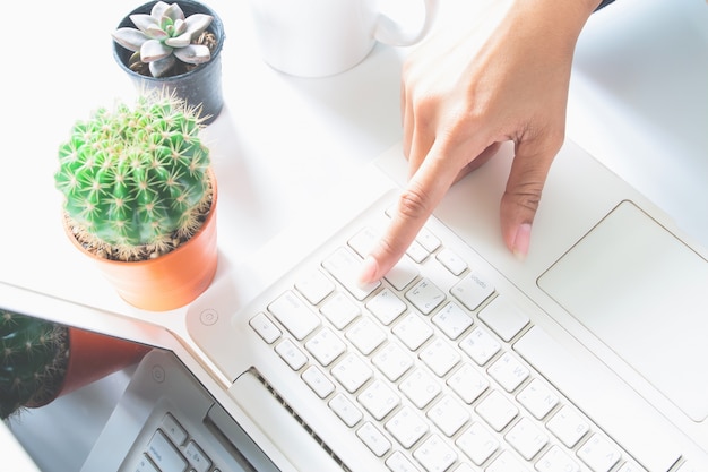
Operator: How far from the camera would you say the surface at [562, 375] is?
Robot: approximately 563 mm
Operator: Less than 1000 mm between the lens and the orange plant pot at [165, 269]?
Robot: yes
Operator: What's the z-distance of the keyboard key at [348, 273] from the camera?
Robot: approximately 586 mm
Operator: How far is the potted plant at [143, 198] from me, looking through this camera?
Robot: approximately 516 mm
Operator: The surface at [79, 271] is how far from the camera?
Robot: approximately 624 mm
